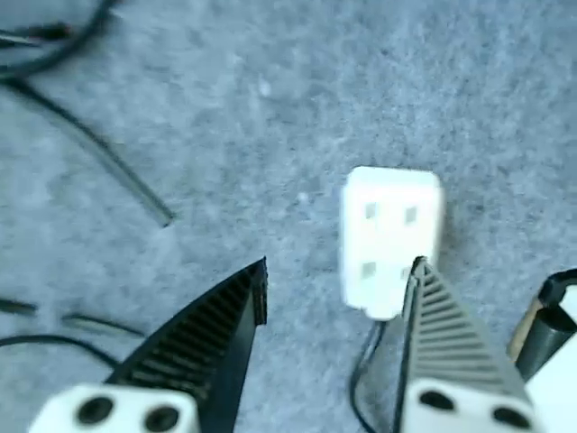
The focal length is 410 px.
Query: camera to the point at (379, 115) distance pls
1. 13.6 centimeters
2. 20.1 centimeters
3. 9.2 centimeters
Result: 1.
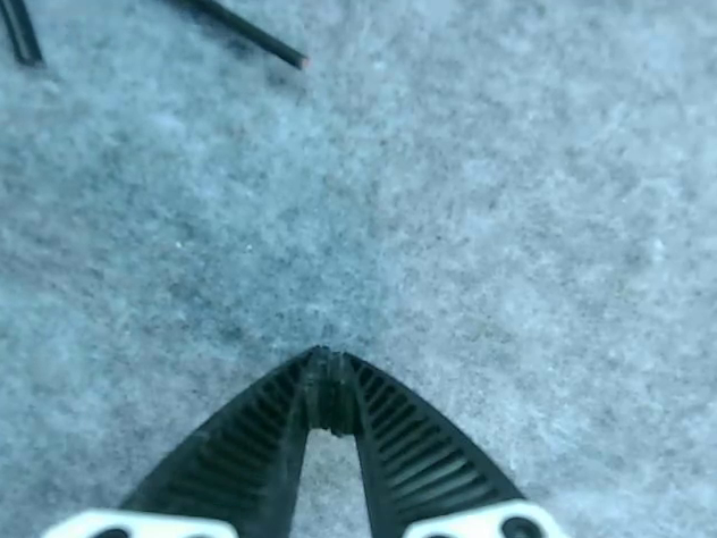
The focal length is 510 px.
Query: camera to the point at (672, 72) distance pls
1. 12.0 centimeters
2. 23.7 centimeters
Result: 1.
